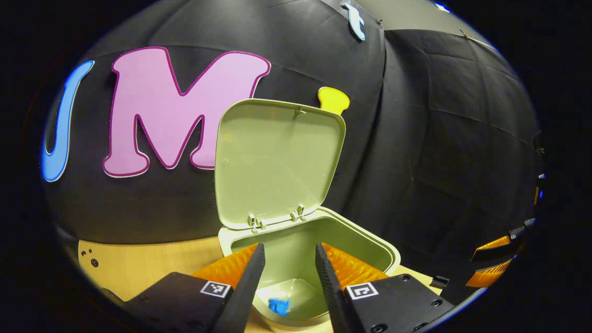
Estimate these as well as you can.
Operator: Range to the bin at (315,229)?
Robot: roughly 30.7 centimeters
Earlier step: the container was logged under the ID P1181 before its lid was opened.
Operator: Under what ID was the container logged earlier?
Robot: The container was logged under the ID P1181.
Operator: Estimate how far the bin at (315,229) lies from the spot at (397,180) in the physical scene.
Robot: roughly 60.1 centimeters
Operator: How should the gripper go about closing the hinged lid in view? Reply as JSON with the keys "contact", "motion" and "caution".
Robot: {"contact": "the free upper edge of the lid, away from the hinges", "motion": "swing it forward and down about its hinges", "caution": "keep the fingers clear of the opening and push gently"}
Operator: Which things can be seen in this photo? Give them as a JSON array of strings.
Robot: ["pale green container with hinged lid", "small blue object", "black gripper fingers with orange parts", "square black-and-white markers", "black fabric backdrop", "large pink letter M", "blue letter shapes", "yellow letter shape", "light wooden surface"]
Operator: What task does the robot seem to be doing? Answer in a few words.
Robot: Putting in or taking out a small item
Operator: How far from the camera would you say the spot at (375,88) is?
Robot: roughly 67.3 centimeters
